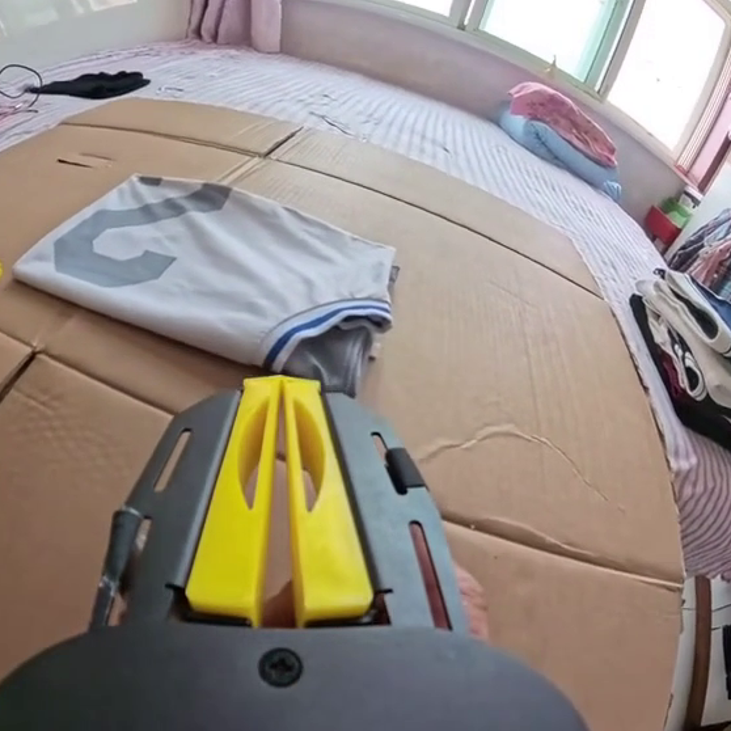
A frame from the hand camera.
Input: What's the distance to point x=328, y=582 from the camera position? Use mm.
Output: 61mm.
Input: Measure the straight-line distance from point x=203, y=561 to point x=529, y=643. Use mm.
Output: 307mm.
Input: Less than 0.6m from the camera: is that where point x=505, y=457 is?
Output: Yep.
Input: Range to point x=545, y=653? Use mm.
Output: 235mm.
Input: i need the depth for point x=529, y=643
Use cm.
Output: 23.7cm.
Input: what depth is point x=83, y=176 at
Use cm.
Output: 43.9cm.
